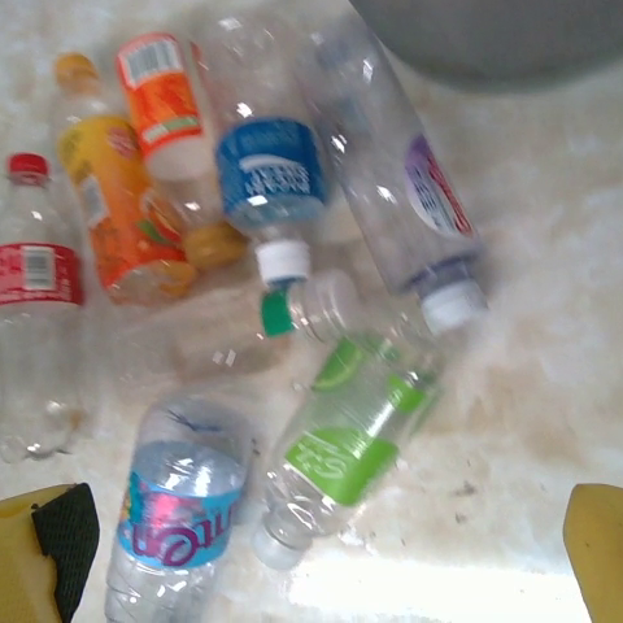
**Question:** Is it false or true that the green-label bottle at column 347, row 448 lies on the side of the red-label bottle at column 33, row 273 opposite the left?
**Answer:** True

**Question:** If the robot pushed the blue-and-pink-label bottle at column 178, row 521 sideways toward the red-label bottle at column 33, row 273, would it push to the right or left, as seen by the camera?
**Answer:** Left

**Question:** Suppose a gust pushed the green-label bottle at column 347, row 448 rightward in the camera's view. Would that bring it nearer to the blue-and-pink-label bottle at column 178, row 521 side to side?
**Answer:** No

**Question:** To centre the purple label at column 412, row 195 in a zoomed-in view, which direction should the view window pan, right or left?
**Answer:** Right

**Question:** Nudge the purple label at column 412, row 195 a little leftward in the picture: are the blue-label bottle at column 273, row 161 and the purple label at column 412, row 195 then further apart or closer together?
**Answer:** Closer together

